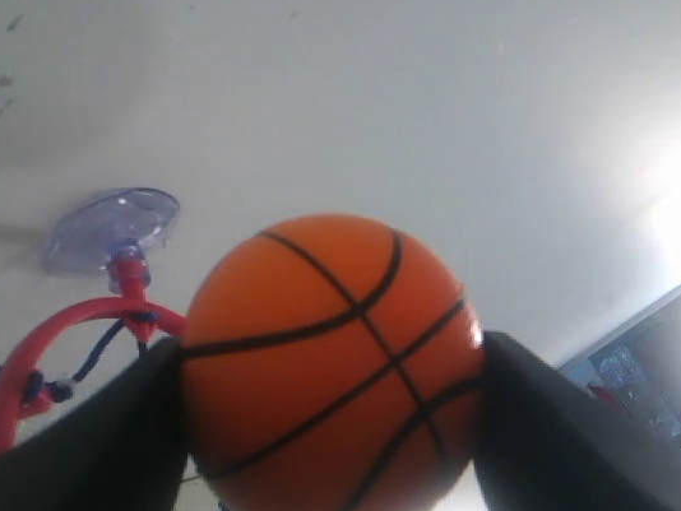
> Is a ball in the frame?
yes
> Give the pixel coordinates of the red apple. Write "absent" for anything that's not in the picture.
absent
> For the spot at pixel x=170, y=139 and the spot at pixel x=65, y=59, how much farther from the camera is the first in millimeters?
That's about 35 millimeters.
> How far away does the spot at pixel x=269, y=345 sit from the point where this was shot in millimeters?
Close to 91 millimeters.
